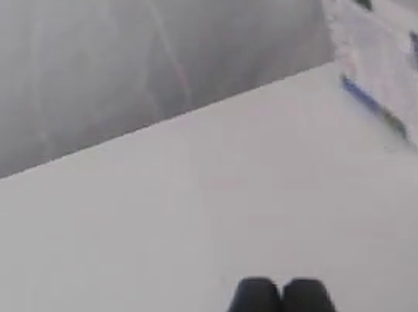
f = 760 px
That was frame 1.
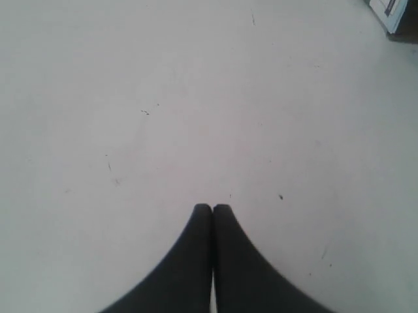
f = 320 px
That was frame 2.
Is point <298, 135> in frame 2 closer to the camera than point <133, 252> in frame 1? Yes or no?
yes

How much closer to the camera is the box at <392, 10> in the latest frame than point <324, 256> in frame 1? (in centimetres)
9.6 centimetres

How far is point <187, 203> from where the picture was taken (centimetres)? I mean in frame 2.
25.0 centimetres

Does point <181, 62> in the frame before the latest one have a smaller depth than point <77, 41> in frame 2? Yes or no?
no

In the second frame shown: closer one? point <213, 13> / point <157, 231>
point <157, 231>

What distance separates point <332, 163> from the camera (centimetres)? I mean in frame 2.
28.7 centimetres

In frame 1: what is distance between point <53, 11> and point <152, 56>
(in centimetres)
10.7 centimetres

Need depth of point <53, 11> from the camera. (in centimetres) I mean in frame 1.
72.9 centimetres

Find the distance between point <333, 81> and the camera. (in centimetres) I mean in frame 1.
74.3 centimetres

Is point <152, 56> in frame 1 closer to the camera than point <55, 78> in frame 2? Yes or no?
no

